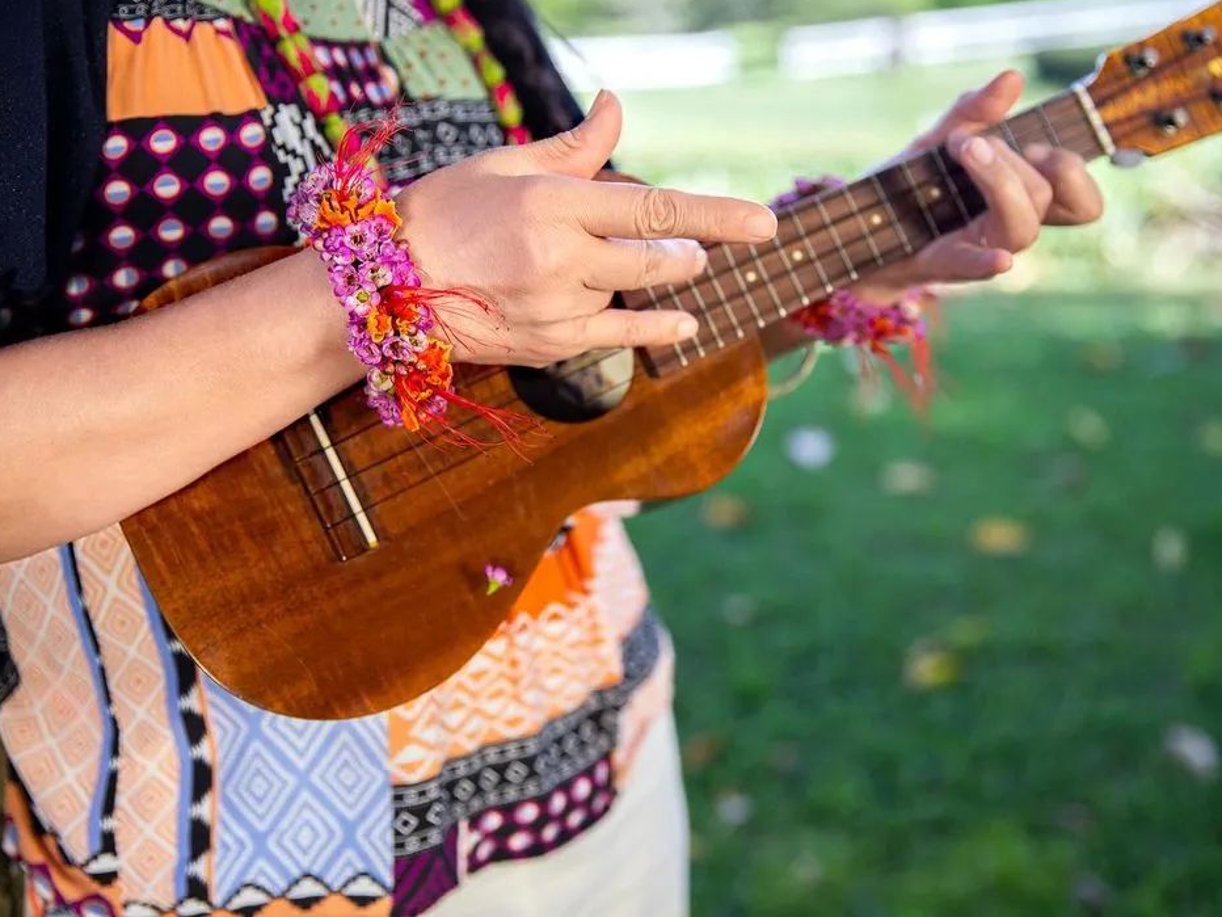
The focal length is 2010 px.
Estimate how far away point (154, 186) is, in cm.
76.0
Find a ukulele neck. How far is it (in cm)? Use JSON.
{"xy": [848, 236], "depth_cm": 91.9}
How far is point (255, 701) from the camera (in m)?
0.774
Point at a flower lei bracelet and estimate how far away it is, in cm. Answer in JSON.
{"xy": [383, 291], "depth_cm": 71.1}
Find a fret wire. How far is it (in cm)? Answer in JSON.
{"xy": [838, 242], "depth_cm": 91.5}
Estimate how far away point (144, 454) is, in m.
0.722
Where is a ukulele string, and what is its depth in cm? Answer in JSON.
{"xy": [578, 370], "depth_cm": 84.4}
